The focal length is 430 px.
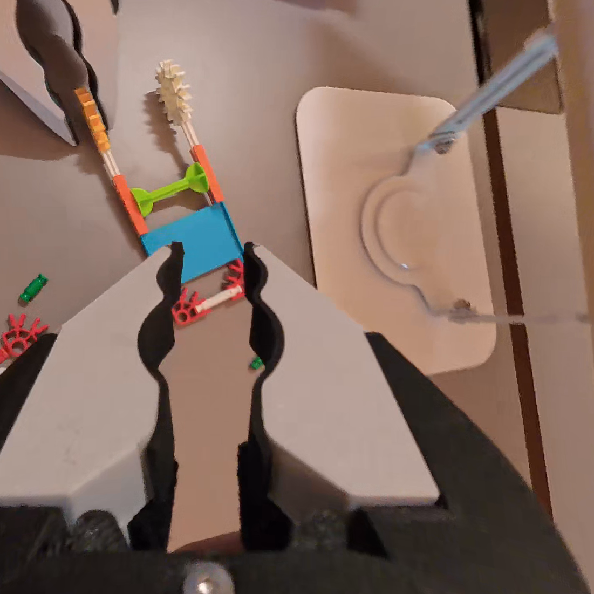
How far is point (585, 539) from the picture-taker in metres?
0.442

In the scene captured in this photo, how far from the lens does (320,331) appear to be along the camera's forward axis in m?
0.098

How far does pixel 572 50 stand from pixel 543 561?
222mm

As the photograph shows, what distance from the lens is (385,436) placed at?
0.251ft

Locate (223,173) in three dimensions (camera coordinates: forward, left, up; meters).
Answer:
(0.292, 0.055, 0.085)

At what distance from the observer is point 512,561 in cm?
6.3

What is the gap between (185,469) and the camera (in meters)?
0.261

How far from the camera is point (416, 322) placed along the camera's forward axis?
1.190 ft

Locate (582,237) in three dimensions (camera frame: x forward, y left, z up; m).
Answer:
(0.217, -0.118, 0.026)

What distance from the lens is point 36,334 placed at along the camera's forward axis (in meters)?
0.220

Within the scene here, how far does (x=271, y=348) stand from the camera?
0.101 meters

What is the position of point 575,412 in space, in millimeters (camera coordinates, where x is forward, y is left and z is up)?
(452, -238, -103)

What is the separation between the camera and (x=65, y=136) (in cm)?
23.0
